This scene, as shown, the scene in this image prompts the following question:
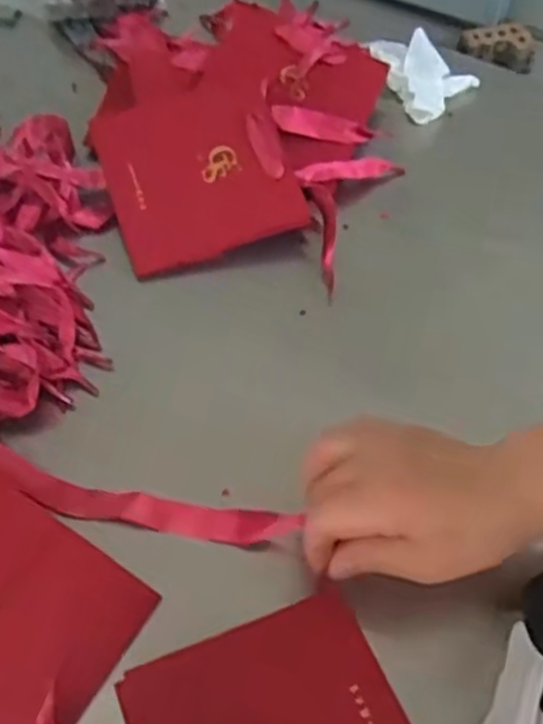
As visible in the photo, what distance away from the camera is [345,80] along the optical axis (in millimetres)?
643

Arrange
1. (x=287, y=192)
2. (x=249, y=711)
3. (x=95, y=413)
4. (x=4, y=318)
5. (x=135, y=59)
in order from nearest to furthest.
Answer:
(x=249, y=711) < (x=4, y=318) < (x=287, y=192) < (x=135, y=59) < (x=95, y=413)

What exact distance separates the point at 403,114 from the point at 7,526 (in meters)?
0.477

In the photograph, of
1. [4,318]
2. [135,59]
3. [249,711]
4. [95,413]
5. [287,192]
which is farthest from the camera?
[95,413]

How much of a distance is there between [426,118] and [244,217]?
0.199 meters

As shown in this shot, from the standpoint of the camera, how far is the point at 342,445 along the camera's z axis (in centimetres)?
40.0

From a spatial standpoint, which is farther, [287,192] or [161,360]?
[161,360]

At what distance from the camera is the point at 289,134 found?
60.3 cm

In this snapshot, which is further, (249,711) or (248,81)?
(248,81)

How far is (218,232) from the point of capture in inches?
22.28

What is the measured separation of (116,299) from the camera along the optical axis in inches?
34.50

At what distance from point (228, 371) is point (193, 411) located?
6.6cm

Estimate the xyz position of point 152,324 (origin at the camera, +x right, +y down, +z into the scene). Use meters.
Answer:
(-0.144, -0.045, 0.896)

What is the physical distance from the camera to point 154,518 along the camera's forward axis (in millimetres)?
463

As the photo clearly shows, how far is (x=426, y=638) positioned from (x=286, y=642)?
12.8 centimetres

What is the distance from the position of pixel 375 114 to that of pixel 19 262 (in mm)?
345

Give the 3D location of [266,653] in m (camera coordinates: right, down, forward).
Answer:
(-0.003, 0.158, 0.405)

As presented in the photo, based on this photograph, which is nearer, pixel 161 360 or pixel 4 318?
pixel 4 318

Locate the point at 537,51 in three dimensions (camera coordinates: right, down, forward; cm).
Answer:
(68.7, -80.3, 193.1)

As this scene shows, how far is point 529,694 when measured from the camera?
1.130 feet

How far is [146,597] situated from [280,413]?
0.522 meters

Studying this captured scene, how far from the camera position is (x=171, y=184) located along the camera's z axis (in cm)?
57.4

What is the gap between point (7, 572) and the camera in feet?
1.407
